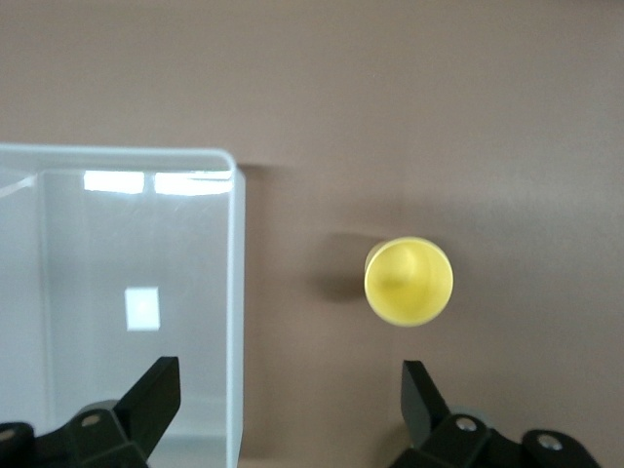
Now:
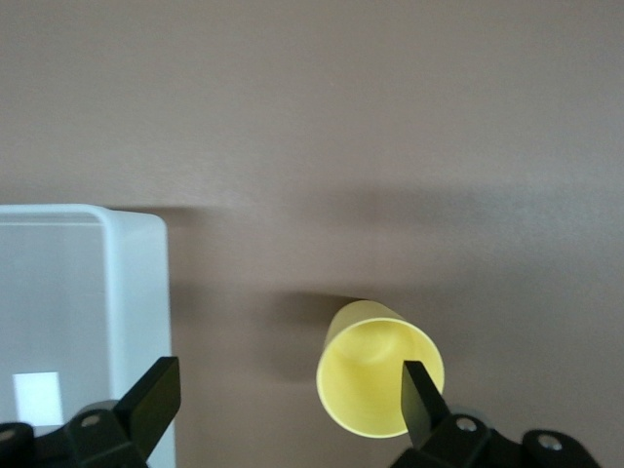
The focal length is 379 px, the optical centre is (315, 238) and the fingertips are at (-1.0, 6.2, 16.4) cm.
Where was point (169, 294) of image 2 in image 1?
[244, 234]
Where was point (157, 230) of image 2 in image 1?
[242, 181]
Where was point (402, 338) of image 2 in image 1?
[421, 261]
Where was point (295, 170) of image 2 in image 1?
[344, 141]
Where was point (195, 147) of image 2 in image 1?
[269, 120]
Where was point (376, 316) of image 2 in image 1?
[404, 238]
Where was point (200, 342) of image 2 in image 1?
[266, 273]
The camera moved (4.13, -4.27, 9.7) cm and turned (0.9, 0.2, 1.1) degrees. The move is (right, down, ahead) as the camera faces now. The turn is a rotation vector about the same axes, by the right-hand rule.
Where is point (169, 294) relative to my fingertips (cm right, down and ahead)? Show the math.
Same point in image 1: (244, 234)
Lens distortion: small
Corrected for the turn = (244, 234) rotated by (-0.9, -0.2, -1.1) degrees = (243, 241)
Disparity in x = 243 - 169 = 74 px
Pixels from centre = 243 - 315 = -72 px
Depth = (focal length * move right - pixels from centre * move ahead) / disparity = (379 * 4.13 - (-72) * 9.7) / 74 = (1565.27 - (-698.4)) / 74 = 2263.67 / 74 = 30.6 cm
Right of the camera = (x - centre x) * depth / focal length = (169 - 315) * 30.6 / 379 = -11.8 cm
Down from the camera = (y - centre y) * depth / focal length = (294 - 238) * 30.6 / 379 = 4.5 cm
Offset = (right, down, depth) - fingertips = (-11.8, 4.5, 30.6) - (-1.0, 6.2, 16.4) = (-10.8, -1.7, 14.2) cm
If I closed now, would that point be between the fingertips? no
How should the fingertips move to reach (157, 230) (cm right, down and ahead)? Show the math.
Same point in image 1: (242, 181)
Lens distortion: small
Corrected for the turn = (242, 181) rotated by (-0.9, -0.2, -1.1) degrees = (240, 188)
Disparity in x = 240 - 157 = 83 px
Pixels from centre = 240 - 315 = -75 px
Depth = (focal length * move right - pixels from centre * move ahead) / disparity = (379 * 4.13 - (-75) * 9.7) / 83 = (1565.27 - (-727.5)) / 83 = 2292.77 / 83 = 27.6 cm
Right of the camera = (x - centre x) * depth / focal length = (157 - 315) * 27.6 / 379 = -11.5 cm
Down from the camera = (y - centre y) * depth / focal length = (230 - 238) * 27.6 / 379 = -0.6 cm
Offset = (right, down, depth) - fingertips = (-11.5, -0.6, 27.6) - (-1.0, 6.2, 16.4) = (-10.5, -6.8, 11.2) cm
If I closed now, would that point be between the fingertips? no
